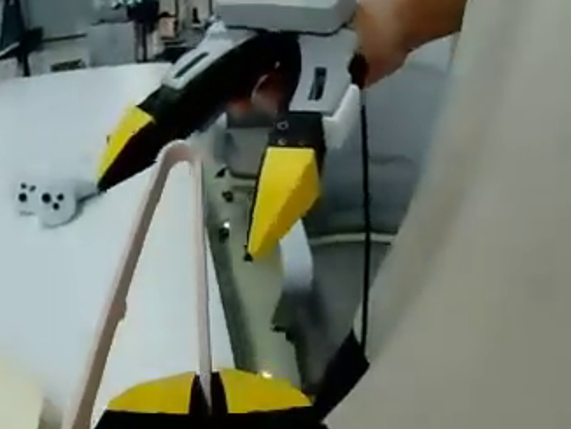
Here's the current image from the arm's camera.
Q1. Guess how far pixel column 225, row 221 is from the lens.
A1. 1.813 m from the camera.

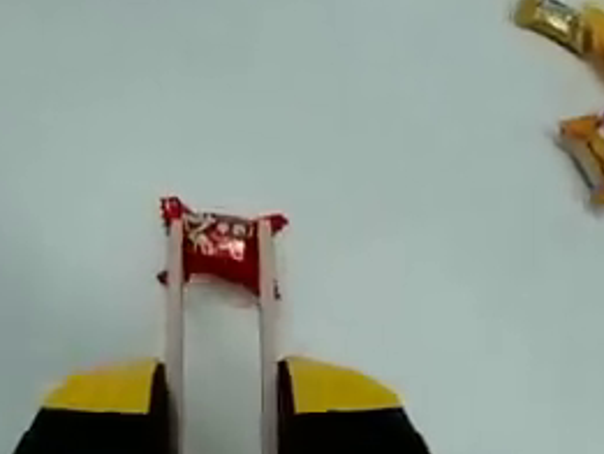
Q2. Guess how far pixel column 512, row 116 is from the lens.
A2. 0.195 m from the camera.

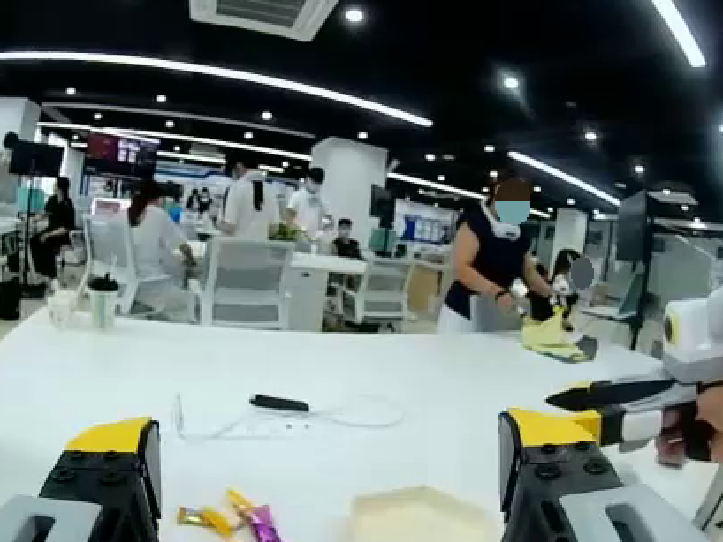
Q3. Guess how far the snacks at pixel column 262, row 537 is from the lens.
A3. 0.347 m from the camera.

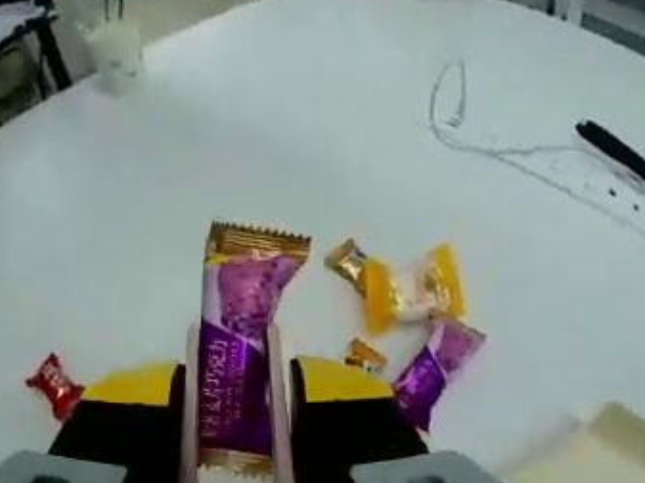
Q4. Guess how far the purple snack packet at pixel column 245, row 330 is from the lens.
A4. 0.128 m from the camera.

